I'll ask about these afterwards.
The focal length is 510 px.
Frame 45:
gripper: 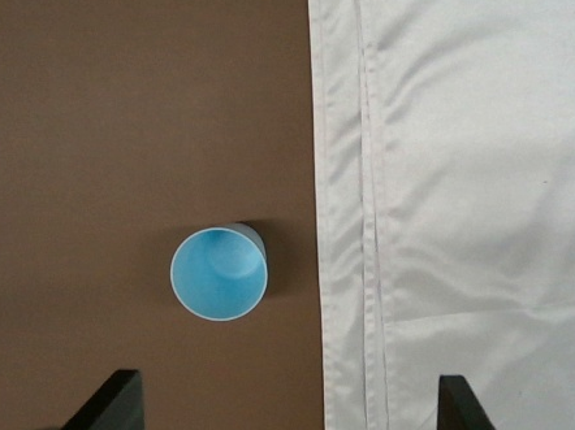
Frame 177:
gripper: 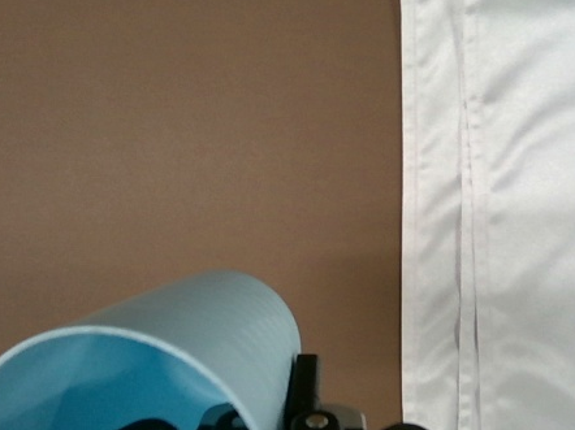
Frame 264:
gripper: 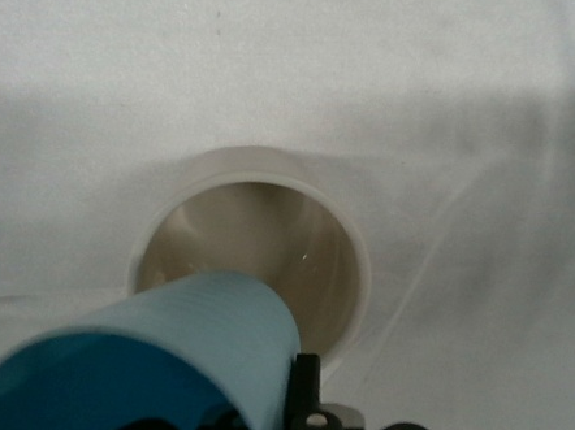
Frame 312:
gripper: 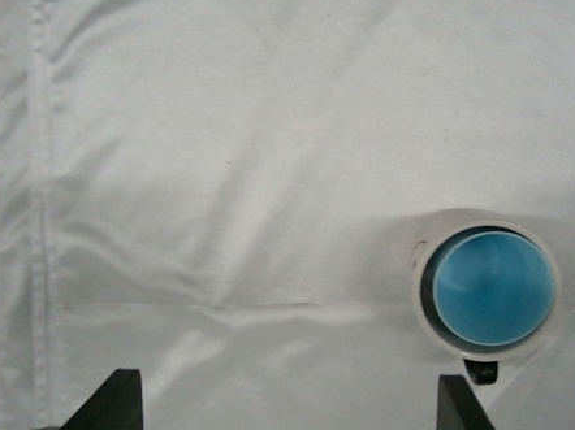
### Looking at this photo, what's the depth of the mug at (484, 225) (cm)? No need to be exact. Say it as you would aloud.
Thirty-one centimetres

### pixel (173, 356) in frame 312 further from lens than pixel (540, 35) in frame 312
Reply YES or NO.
YES

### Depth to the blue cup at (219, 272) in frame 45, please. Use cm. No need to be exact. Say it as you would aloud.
Forty-nine centimetres

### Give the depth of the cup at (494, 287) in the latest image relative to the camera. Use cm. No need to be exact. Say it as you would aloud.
Thirty-one centimetres

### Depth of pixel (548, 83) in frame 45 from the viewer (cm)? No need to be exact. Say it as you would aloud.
Forty-four centimetres

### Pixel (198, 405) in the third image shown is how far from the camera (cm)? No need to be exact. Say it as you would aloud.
Nineteen centimetres

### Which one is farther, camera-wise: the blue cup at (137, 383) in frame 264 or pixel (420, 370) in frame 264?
Pixel (420, 370) in frame 264

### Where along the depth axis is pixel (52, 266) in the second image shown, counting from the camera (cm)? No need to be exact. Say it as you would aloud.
Forty centimetres

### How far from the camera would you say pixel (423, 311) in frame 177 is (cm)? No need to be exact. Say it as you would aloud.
Thirty-eight centimetres

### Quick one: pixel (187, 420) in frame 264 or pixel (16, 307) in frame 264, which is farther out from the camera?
Pixel (16, 307) in frame 264

